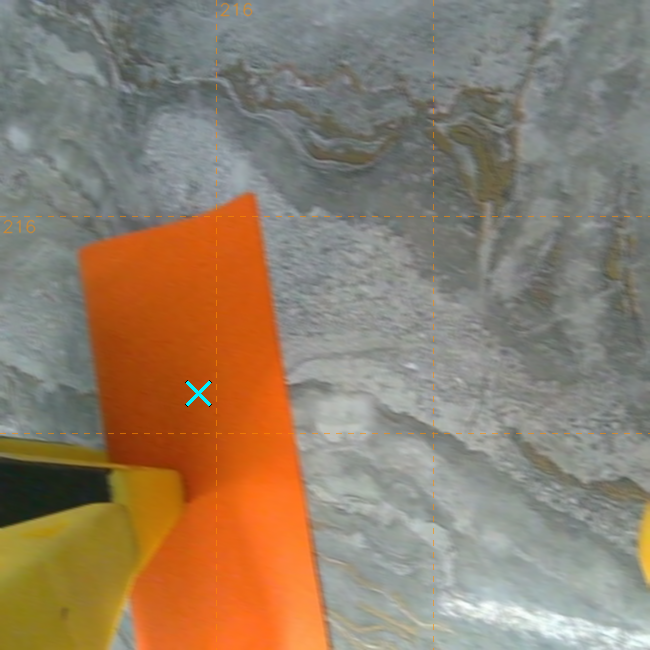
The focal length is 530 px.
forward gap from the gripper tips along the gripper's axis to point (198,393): 10.5 cm
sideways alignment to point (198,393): Left 7.2 cm
